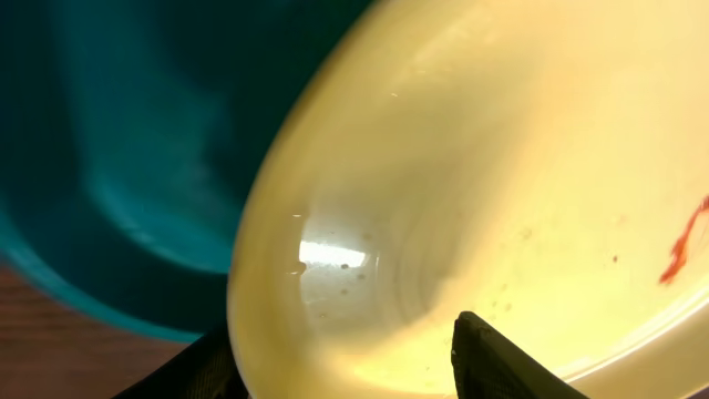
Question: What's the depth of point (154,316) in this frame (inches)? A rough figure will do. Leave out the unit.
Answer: 5

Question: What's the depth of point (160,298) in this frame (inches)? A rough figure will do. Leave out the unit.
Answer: 5

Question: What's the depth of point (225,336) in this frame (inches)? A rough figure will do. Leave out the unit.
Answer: 3

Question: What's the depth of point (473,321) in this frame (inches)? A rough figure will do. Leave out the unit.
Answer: 3

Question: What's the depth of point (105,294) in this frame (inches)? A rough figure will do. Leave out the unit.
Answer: 4

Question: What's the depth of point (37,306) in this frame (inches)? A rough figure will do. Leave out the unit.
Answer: 4

